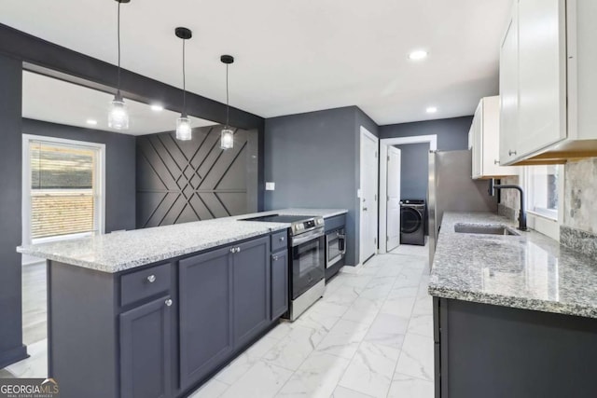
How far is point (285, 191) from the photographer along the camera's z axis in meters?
4.46

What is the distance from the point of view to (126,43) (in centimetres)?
224

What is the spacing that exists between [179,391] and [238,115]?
3.41 meters

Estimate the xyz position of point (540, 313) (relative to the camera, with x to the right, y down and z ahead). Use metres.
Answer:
(0.75, 0.35, 0.89)

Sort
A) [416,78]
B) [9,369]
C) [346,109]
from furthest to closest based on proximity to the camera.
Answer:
1. [346,109]
2. [416,78]
3. [9,369]

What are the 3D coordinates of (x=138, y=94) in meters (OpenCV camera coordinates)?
(-1.59, -1.04, 2.85)

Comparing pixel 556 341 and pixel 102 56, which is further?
pixel 102 56

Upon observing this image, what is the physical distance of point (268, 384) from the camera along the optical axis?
181 centimetres

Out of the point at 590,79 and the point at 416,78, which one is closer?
the point at 590,79

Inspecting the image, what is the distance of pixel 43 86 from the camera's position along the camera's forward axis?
3.24 meters

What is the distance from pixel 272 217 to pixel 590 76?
2640 mm

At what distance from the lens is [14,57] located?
6.76 feet

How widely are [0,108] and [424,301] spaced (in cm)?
399

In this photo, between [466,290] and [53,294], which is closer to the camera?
[466,290]

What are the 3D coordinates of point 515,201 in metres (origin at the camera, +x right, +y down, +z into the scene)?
(2.03, 0.03, 2.69)

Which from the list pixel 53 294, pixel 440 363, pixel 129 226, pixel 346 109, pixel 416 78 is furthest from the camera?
pixel 129 226

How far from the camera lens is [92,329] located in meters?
1.35

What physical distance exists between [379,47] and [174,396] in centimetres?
277

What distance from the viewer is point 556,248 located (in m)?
1.49

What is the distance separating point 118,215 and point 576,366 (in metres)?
6.85

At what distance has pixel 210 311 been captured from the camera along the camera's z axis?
70.0 inches

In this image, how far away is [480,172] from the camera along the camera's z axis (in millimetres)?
2668

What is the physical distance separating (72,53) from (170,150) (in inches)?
142
